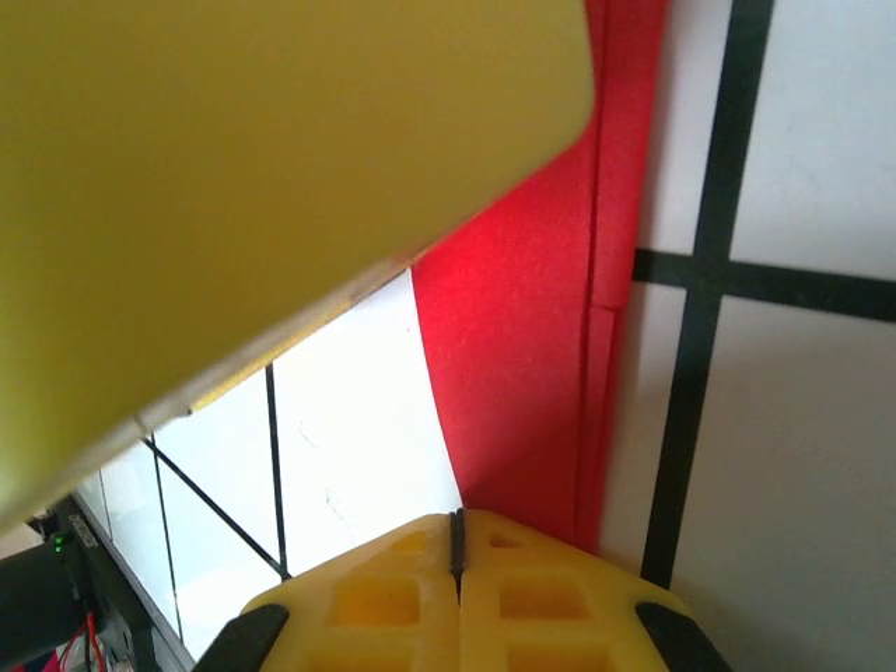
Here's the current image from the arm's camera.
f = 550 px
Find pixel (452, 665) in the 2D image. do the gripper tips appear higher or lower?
higher
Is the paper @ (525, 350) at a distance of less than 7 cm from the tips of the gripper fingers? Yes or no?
yes
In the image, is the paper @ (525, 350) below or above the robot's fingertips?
above
